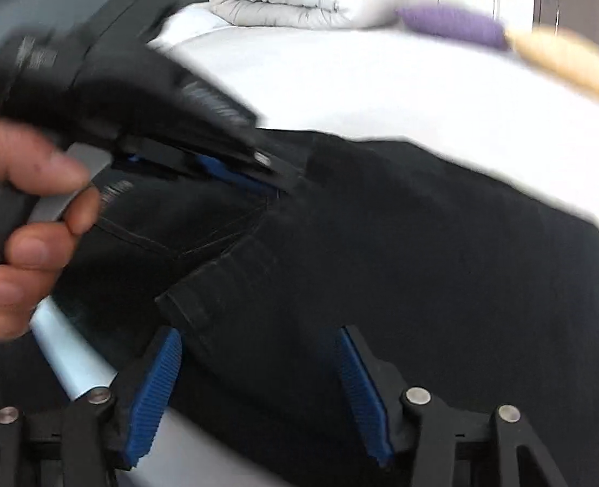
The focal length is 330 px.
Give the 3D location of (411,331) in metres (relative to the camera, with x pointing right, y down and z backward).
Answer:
(0.059, 0.045, -0.162)

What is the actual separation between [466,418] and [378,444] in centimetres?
2.7

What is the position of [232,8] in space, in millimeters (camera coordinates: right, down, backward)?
(-245, -984, -1123)

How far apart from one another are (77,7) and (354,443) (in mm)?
1658

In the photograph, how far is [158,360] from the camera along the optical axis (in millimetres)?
91

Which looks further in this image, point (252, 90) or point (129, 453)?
point (252, 90)

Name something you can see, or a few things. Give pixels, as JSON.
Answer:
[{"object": "white bed", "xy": [363, 85]}]

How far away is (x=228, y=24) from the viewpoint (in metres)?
1.21

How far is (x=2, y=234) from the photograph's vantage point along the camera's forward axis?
91 mm

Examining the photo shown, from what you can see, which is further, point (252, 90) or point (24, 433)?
point (252, 90)

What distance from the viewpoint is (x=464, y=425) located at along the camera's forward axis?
7.1cm

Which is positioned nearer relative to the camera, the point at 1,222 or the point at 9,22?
the point at 1,222

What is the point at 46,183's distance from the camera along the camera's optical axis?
0.305ft

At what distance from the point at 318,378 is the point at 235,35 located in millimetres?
1109

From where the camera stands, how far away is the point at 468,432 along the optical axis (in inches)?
2.69

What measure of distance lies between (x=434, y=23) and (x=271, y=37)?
0.55 meters

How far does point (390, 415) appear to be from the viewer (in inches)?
2.92

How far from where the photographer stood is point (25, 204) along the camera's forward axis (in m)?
0.10
